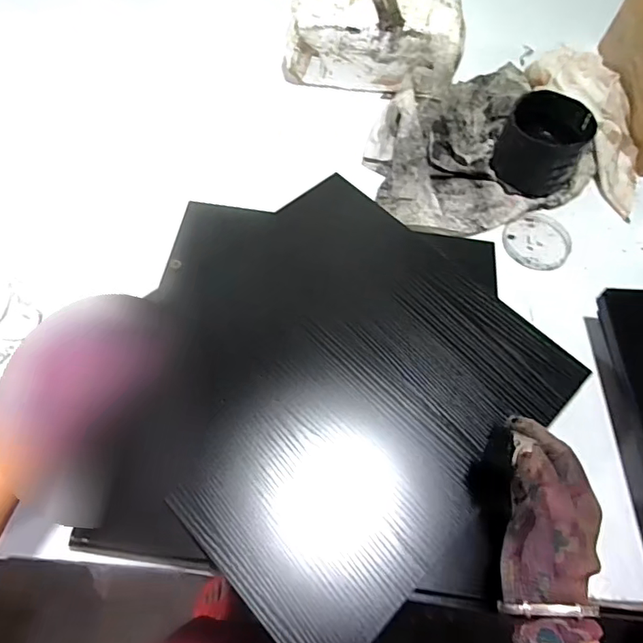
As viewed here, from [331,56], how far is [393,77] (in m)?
0.100

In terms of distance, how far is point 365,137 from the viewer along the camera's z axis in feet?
2.304

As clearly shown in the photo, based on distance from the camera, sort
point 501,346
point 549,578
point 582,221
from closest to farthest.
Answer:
point 549,578 → point 501,346 → point 582,221

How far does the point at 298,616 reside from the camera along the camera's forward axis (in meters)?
0.382

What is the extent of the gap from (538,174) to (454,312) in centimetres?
24.7

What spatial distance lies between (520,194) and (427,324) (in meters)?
0.269

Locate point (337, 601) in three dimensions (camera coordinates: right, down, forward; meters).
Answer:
(0.012, 0.221, 0.389)

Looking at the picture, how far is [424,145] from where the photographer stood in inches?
26.44

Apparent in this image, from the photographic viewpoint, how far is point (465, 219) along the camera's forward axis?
2.115ft

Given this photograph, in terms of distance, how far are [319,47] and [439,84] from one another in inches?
7.34

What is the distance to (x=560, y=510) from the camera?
33.3cm

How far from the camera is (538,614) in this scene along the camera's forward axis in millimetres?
327

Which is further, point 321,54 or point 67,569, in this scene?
point 67,569

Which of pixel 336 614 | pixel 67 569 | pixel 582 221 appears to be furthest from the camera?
pixel 67 569

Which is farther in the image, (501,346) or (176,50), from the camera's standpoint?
(176,50)

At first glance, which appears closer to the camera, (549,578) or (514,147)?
(549,578)

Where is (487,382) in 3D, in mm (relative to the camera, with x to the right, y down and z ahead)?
(165, 60, 491)

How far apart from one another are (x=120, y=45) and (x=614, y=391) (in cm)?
83.3

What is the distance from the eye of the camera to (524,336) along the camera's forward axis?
52.1 centimetres

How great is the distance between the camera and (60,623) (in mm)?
1245

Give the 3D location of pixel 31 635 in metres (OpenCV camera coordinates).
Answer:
(-0.712, 0.770, 1.216)

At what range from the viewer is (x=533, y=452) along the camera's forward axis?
35.4 cm

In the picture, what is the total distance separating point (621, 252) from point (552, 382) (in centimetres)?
26.4
